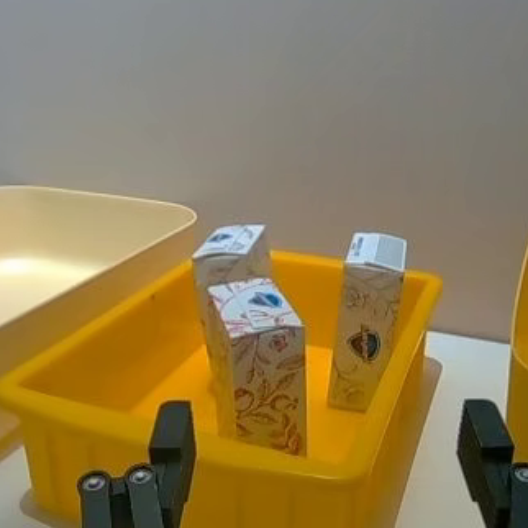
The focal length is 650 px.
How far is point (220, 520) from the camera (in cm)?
27.9
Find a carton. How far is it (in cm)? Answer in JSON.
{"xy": [374, 266], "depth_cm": 37.2}
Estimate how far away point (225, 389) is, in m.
0.318
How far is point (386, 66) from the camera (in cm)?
47.7
